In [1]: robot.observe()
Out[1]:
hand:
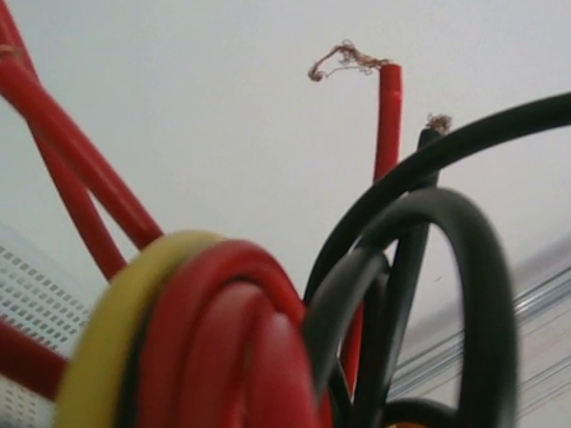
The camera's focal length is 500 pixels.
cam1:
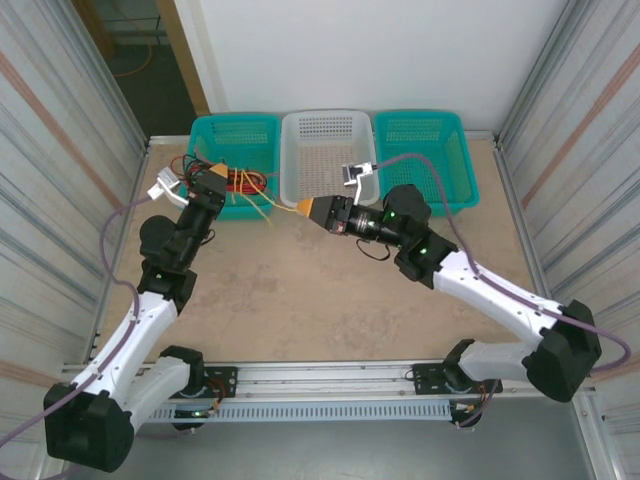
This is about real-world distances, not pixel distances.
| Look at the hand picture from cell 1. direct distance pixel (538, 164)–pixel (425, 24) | 35.7 cm |
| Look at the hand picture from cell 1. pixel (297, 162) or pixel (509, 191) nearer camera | pixel (297, 162) |
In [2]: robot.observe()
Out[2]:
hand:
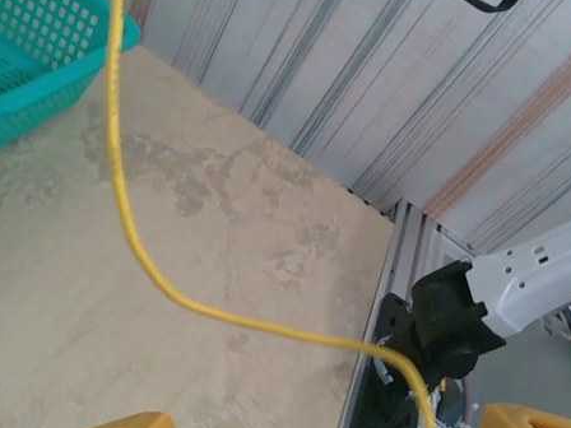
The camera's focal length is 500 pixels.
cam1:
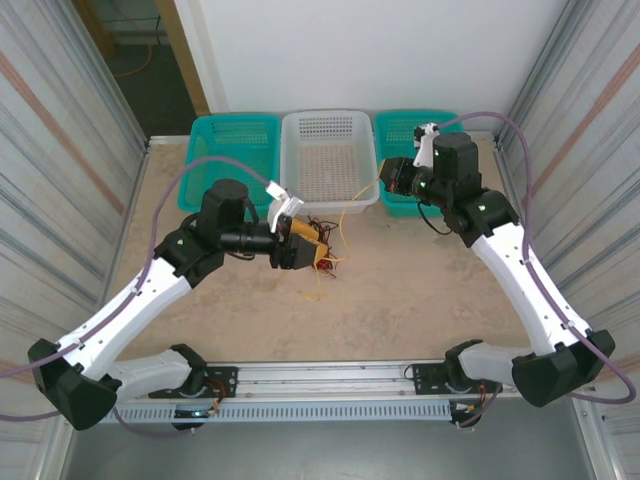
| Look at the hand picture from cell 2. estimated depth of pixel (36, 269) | 41.9 cm |
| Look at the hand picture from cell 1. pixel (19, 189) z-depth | 58.0 cm |
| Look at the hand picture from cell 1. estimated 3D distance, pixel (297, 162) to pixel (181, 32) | 21.5 cm |
